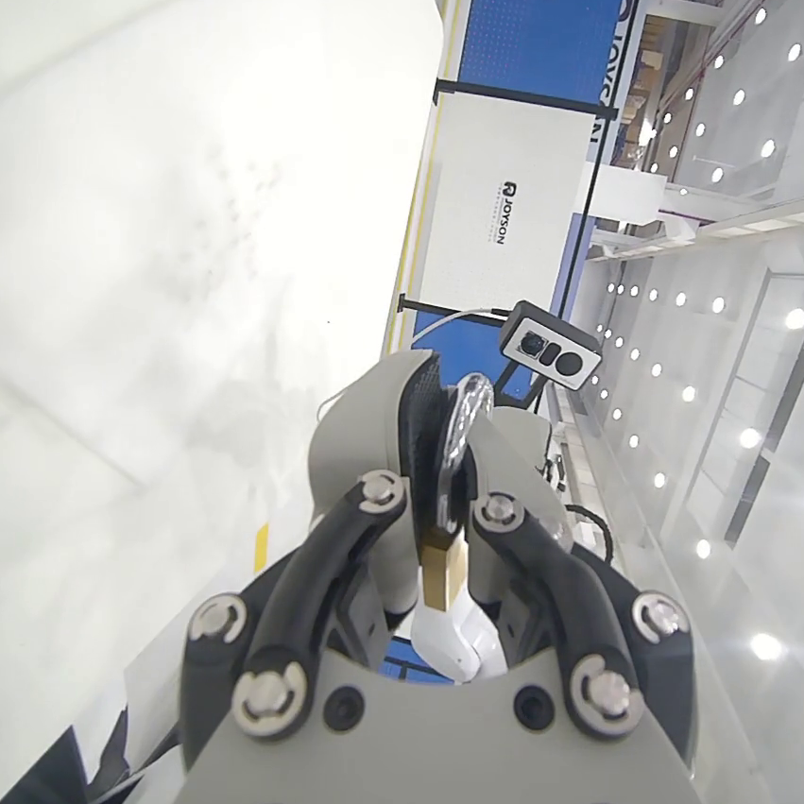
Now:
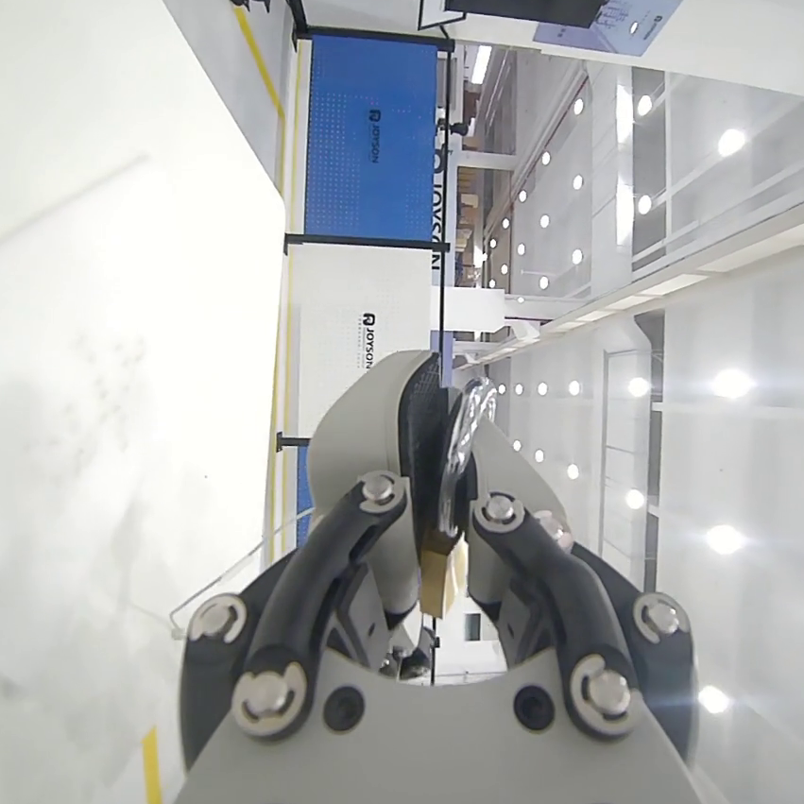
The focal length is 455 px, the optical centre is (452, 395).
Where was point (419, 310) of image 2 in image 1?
[566, 187]
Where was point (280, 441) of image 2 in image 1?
[401, 302]
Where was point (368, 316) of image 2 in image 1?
[509, 186]
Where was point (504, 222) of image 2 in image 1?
[688, 93]
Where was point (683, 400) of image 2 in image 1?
out of view
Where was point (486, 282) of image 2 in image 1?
[647, 165]
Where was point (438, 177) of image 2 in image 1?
[622, 26]
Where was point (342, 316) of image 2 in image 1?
[482, 182]
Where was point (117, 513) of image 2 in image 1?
[242, 341]
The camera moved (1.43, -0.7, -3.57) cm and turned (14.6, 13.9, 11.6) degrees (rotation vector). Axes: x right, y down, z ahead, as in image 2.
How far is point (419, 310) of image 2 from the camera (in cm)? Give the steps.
Same point in image 1: (566, 187)
Lens distortion: small
Corrected for the turn = (566, 187) rotated by (-14.6, -13.9, -11.6) degrees = (421, 312)
Disparity in x = 421 - 419 = 2 px, too small to triangulate
Depth ≈ 315.6 cm
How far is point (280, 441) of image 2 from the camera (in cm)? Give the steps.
Same point in image 1: (401, 302)
Lens distortion: small
Corrected for the turn = (401, 302) rotated by (-14.6, -13.9, -11.6) degrees = (279, 441)
Disparity in x = 279 - 280 = -1 px, too small to triangulate
Depth ≈ 310.7 cm
